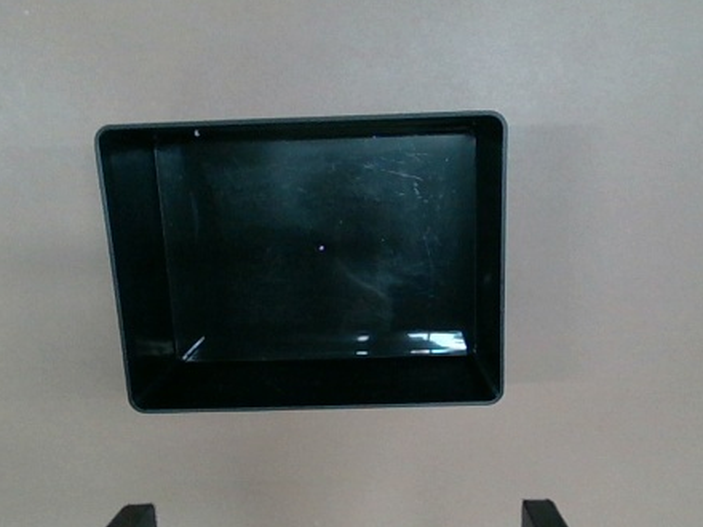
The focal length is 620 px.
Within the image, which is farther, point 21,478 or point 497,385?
point 21,478

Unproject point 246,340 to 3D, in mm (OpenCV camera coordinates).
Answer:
(-105, 79, 627)

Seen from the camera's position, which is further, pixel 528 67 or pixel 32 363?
pixel 32 363

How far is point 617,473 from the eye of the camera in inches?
24.57

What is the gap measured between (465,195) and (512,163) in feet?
0.169

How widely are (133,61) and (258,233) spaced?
7.57 inches

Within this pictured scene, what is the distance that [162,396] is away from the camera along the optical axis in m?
0.555

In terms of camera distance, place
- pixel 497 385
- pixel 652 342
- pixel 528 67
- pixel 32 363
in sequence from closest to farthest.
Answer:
pixel 497 385
pixel 528 67
pixel 652 342
pixel 32 363

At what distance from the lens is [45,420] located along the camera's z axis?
2.161 feet

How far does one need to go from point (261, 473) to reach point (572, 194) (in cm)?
42.7

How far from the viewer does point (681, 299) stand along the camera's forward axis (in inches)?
22.97

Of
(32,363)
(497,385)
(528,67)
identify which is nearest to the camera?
(497,385)

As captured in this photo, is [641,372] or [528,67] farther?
[641,372]

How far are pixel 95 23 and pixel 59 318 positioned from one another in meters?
0.287

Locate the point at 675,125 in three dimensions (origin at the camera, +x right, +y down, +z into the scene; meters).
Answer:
(0.296, -0.126, 0.553)

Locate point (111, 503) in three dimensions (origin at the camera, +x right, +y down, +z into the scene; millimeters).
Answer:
(-261, 262, 672)

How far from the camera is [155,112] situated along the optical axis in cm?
58.8

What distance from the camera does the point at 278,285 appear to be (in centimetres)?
61.3

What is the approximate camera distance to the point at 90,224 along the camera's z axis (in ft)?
2.019

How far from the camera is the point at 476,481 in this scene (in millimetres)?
638

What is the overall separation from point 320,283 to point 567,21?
329mm

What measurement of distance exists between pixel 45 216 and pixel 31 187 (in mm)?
30

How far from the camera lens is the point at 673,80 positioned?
546mm
